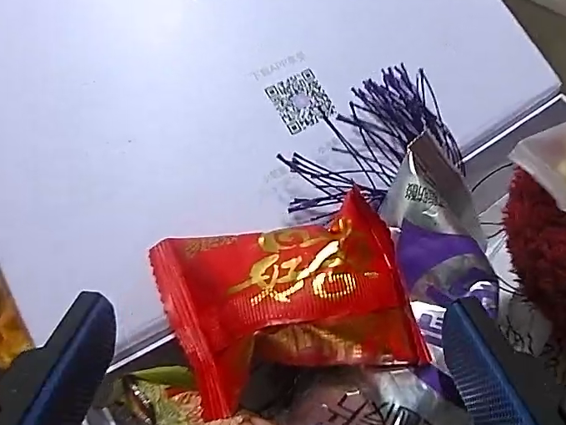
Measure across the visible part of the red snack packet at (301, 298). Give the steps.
Physical size ~ 6.0 cm
Opposite edges: (175, 333), (398, 273)
Size in the image = sqrt((398 - 175)**2 + (333 - 273)**2) = 231 px
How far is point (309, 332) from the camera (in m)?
0.117
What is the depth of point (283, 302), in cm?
11.8
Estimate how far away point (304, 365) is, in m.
0.122
